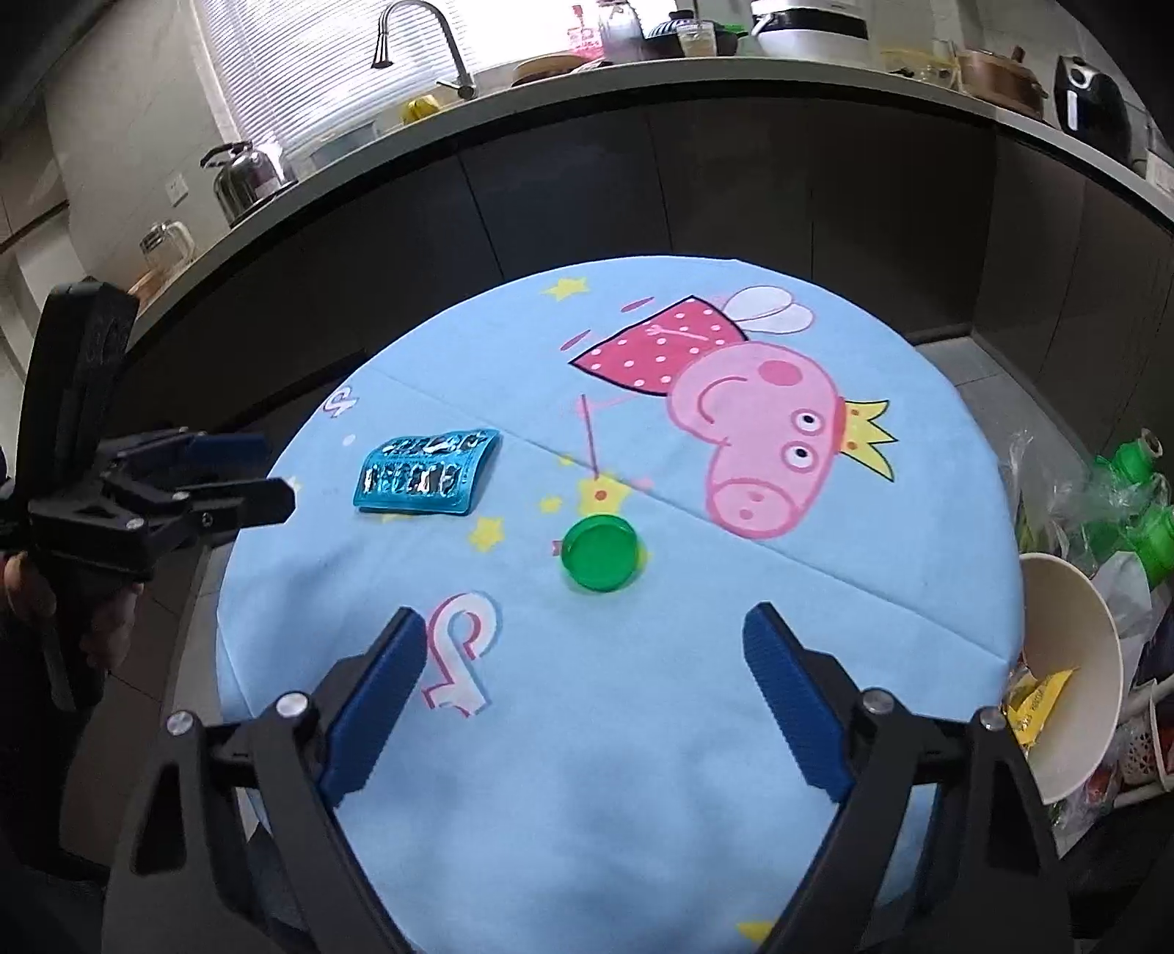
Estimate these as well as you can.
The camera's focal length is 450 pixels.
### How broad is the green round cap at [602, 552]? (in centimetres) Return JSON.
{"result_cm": 3.9}

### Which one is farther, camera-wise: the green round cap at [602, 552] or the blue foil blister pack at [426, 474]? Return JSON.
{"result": "blue foil blister pack"}

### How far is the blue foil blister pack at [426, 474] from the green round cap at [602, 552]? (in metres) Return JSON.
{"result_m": 0.129}

